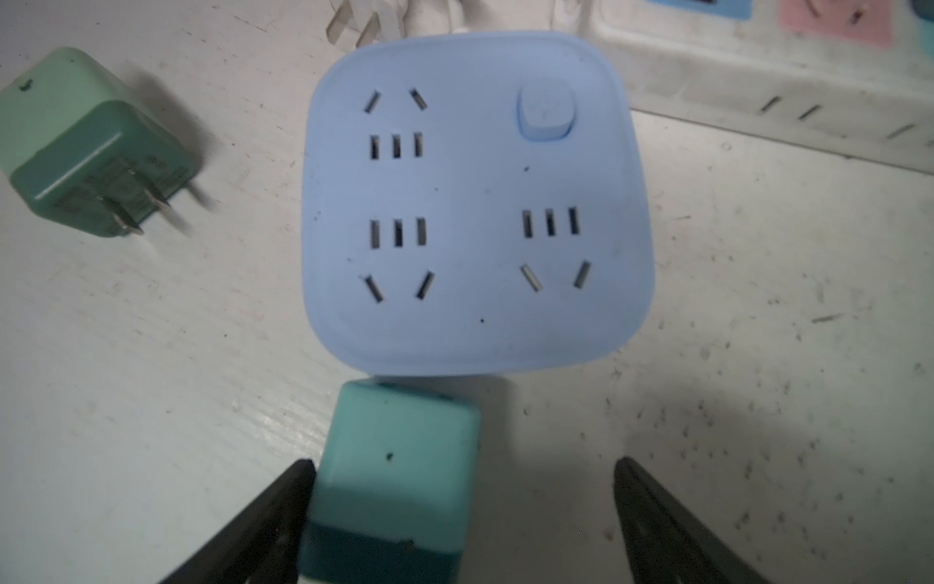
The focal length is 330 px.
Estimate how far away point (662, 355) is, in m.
0.113
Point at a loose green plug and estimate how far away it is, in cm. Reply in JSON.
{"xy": [91, 147], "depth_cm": 10.1}
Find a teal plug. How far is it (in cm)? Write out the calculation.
Location: (400, 454)
Edge pixels: (316, 474), (470, 503)
Size in the image = √((470 − 316)² + (503 − 474)²) = 157 px
Actual size ≈ 3.8 cm
Depth = focal length × actual size / size in the image = 330 × 3.8 / 157 = 8.0 cm
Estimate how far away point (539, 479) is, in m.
0.106
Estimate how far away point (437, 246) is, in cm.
8.9
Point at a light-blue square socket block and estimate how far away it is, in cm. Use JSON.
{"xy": [469, 201], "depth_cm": 9.2}
